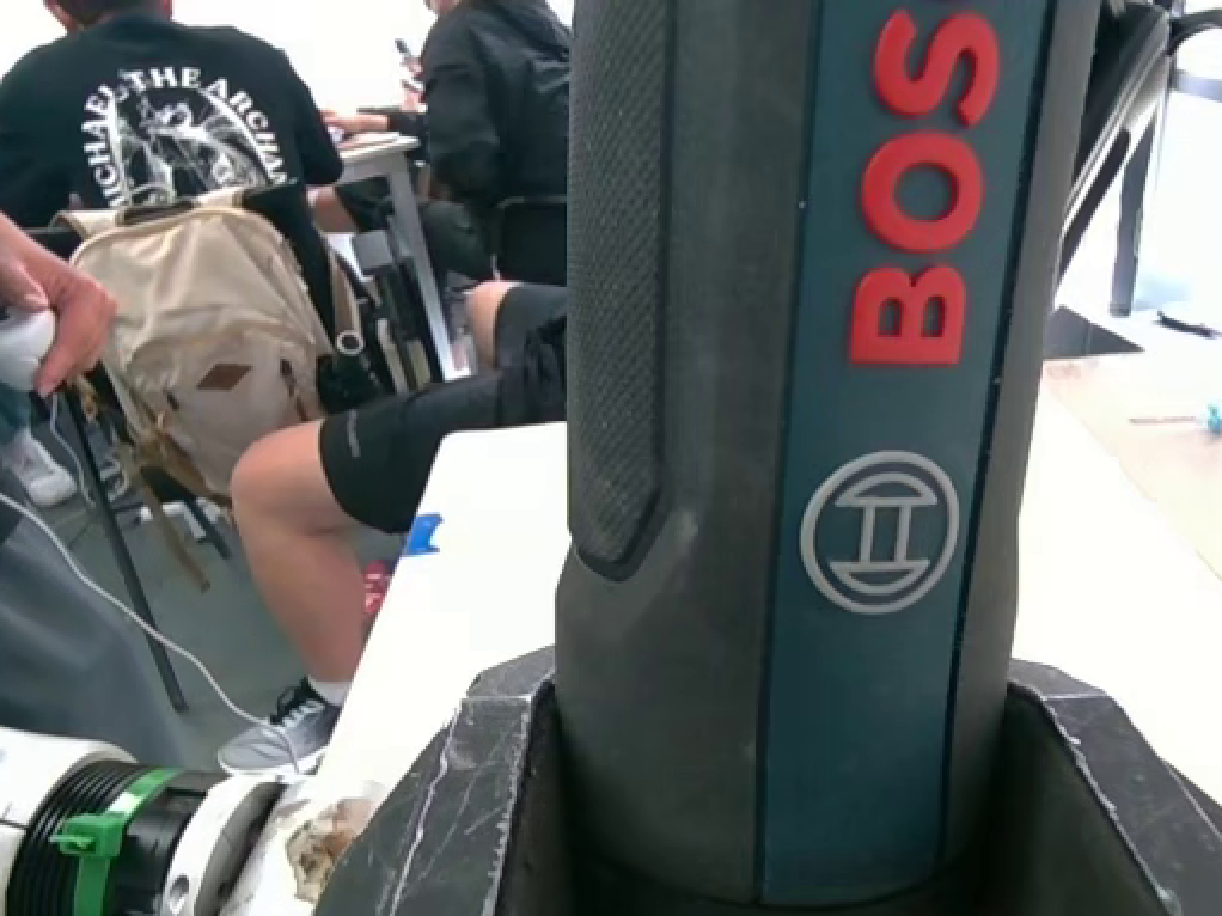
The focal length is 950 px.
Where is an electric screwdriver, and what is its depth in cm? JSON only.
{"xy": [823, 185], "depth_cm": 5.8}
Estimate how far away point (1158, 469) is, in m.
0.51
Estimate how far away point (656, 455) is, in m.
0.06
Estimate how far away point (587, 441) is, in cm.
6.8
